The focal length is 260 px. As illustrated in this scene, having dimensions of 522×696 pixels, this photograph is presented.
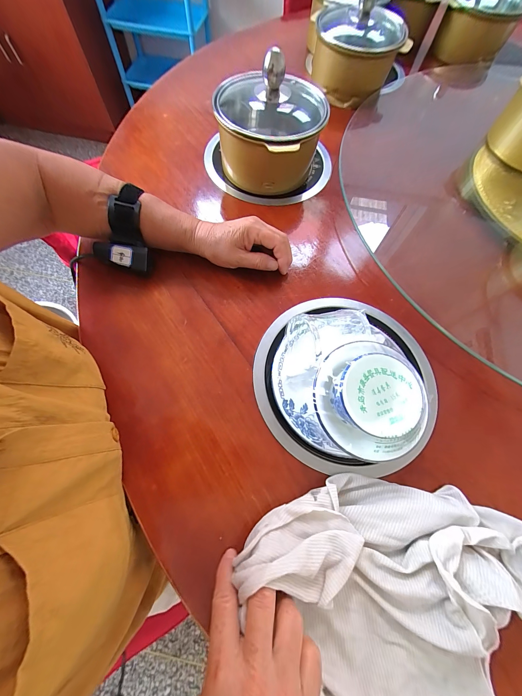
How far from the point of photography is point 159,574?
322 millimetres

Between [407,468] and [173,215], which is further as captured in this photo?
[173,215]

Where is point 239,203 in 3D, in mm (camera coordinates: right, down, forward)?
(-35, -232, 416)

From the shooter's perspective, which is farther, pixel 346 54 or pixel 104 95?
pixel 104 95

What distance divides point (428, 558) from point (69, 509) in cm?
29.5

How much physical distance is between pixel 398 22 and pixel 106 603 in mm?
926

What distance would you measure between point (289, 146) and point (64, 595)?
1.576 ft

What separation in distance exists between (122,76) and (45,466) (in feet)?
6.057

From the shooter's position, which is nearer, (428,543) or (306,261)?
(428,543)

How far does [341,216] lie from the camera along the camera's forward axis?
1.382 ft

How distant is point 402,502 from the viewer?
9.70 inches

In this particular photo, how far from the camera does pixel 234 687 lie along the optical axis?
155mm

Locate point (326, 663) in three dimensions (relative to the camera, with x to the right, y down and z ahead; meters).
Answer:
(0.053, 0.257, 0.205)

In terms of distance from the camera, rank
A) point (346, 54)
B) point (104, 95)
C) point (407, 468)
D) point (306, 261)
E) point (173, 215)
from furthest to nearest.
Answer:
point (104, 95)
point (346, 54)
point (306, 261)
point (173, 215)
point (407, 468)

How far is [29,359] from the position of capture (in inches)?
7.41

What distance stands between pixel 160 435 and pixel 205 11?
1626 mm

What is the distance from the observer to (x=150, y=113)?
45.2cm

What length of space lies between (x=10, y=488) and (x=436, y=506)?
33.8 cm

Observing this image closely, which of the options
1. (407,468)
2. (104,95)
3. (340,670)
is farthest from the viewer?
(104,95)

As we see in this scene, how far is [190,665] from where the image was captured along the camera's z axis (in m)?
0.739

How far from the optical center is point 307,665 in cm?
17.1

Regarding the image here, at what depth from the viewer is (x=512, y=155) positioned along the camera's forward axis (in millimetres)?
457

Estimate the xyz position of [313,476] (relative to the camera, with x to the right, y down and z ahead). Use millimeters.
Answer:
(55, 136, 269)
